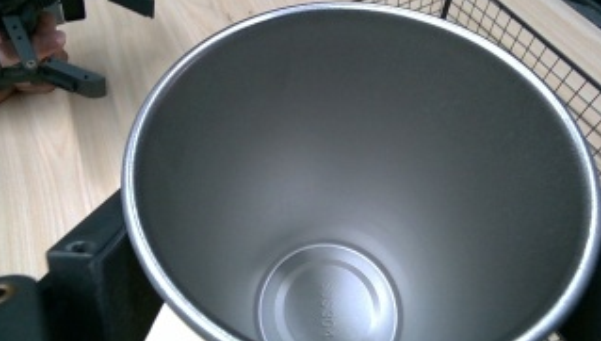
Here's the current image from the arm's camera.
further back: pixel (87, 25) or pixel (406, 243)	Pixel (87, 25).
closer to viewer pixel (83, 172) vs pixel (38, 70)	Pixel (38, 70).
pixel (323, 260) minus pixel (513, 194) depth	1.8 inches.
